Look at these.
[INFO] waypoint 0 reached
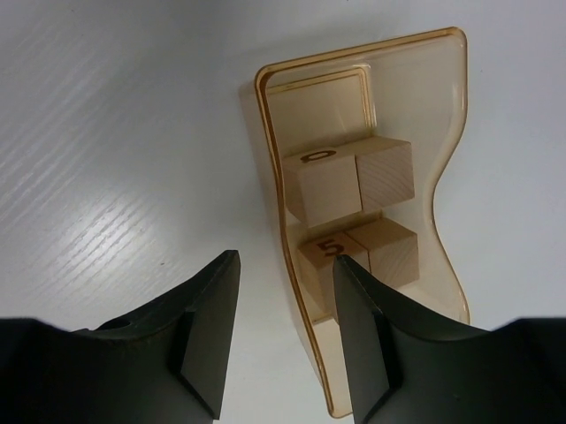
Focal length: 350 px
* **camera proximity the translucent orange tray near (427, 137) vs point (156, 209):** point (156, 209)
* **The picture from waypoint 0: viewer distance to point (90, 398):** 47 mm
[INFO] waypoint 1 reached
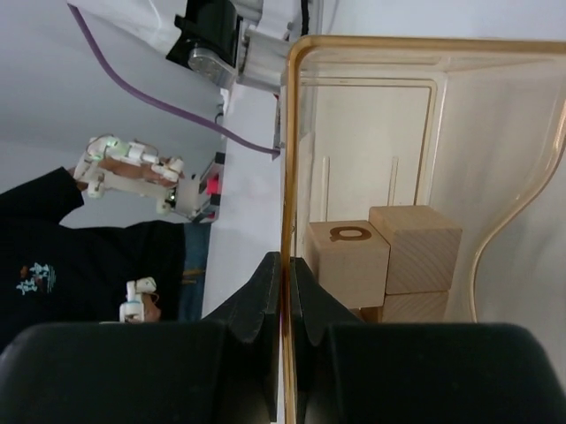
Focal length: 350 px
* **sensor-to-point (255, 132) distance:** 630 mm
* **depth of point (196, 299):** 1003 mm
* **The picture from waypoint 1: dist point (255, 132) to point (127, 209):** 1387 mm
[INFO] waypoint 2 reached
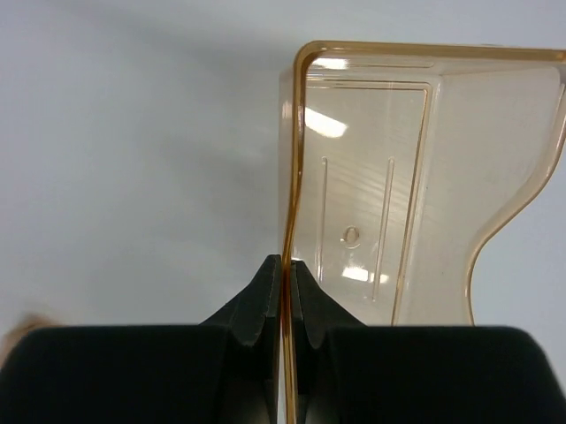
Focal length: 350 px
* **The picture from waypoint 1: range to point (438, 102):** 190 mm
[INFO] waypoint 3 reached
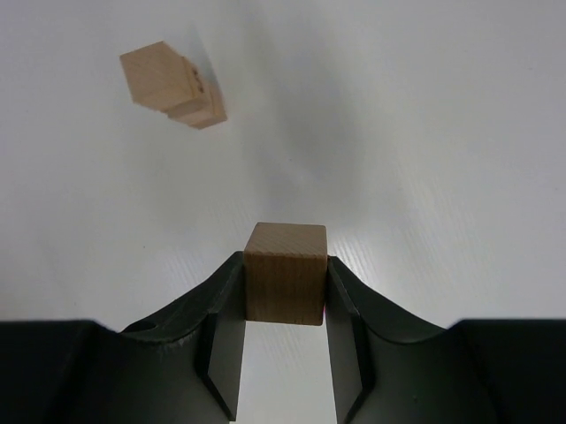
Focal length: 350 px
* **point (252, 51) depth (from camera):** 317 mm
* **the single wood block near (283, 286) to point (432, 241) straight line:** 240 mm
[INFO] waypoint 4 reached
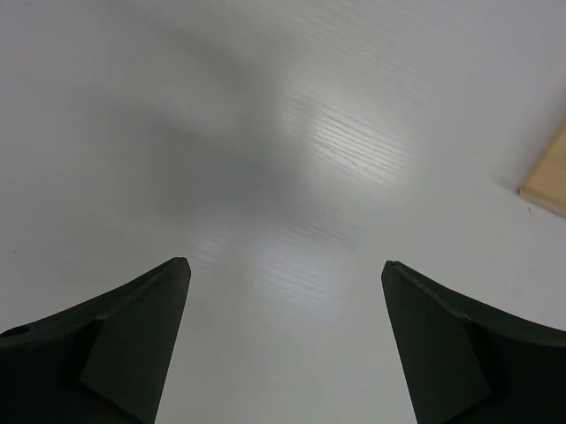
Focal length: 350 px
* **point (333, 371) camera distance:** 325 mm
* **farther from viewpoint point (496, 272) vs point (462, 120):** point (496, 272)
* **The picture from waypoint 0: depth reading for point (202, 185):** 175 mm
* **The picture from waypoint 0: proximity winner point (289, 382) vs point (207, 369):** point (207, 369)
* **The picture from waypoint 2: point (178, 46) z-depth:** 225 mm
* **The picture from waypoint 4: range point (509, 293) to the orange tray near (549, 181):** 105 mm
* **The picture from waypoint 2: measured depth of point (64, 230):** 252 mm
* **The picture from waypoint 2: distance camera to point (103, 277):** 261 mm
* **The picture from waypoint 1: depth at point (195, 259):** 1029 mm
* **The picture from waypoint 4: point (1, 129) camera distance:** 230 mm
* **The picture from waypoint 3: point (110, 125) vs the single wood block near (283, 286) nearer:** the single wood block near (283, 286)
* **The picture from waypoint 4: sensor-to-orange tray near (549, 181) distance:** 277 mm
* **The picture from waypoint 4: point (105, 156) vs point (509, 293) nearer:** point (105, 156)
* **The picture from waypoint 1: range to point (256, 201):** 576 mm
